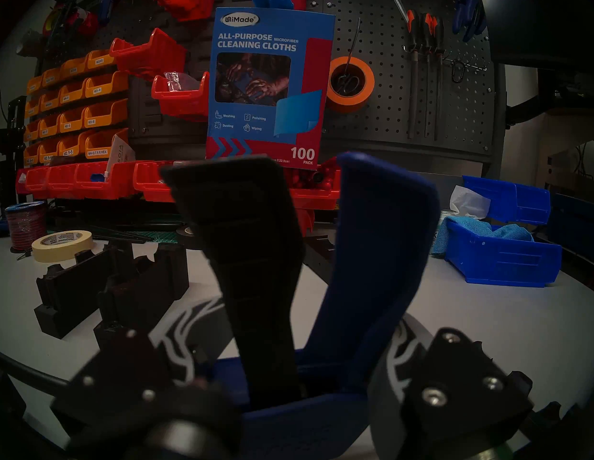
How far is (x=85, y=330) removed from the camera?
18.6 centimetres

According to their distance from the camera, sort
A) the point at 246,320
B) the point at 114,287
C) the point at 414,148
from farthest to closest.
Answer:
1. the point at 414,148
2. the point at 114,287
3. the point at 246,320

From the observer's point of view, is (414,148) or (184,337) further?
(414,148)

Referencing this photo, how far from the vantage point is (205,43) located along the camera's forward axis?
19.11 inches

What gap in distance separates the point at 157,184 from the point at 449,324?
19.24 inches

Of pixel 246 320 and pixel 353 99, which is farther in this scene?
pixel 353 99

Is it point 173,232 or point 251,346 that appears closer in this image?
point 251,346

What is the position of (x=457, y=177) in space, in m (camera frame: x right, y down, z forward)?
(0.385, -0.125, 0.522)

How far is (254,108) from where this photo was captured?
338 millimetres

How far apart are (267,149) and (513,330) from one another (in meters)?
0.40

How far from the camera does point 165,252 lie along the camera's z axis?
9.81 inches

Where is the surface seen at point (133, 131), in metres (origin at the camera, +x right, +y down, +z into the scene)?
(-0.425, -0.257, 0.544)

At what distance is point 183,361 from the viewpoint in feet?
0.21

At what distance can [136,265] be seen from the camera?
21.8cm

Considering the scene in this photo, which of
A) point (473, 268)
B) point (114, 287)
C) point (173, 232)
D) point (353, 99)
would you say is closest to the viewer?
point (114, 287)

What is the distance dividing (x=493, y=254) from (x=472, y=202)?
0.501 ft

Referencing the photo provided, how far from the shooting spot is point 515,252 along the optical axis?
0.30m

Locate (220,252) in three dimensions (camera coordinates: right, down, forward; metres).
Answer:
(-0.021, 0.006, 0.062)

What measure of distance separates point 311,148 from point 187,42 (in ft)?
1.49

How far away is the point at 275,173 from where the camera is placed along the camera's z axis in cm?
6.1

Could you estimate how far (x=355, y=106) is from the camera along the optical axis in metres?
0.47

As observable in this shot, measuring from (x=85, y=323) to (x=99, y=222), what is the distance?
1.490 feet

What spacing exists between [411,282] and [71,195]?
2.082 feet
